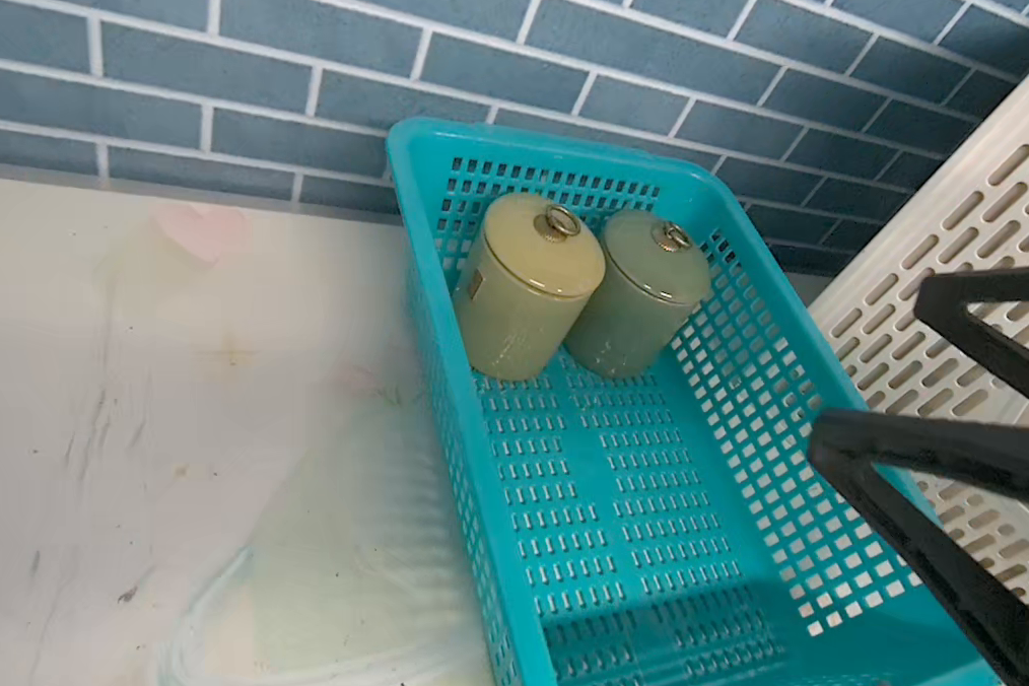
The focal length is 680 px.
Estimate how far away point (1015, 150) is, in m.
0.375
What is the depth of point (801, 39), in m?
0.513
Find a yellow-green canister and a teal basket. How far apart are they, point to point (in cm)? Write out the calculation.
Yellow-green canister: at (536, 262), depth ≈ 39.4 cm
Teal basket: at (698, 604), depth ≈ 40.4 cm
Difference in the image plane ≈ 21.2 cm
Depth difference = 40.4 - 39.4 = 1.0 cm
Distance = √(difference in the image plane² + depth difference²) = √(21.2² + 1.0²) = 21.2 cm
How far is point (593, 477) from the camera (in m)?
0.434
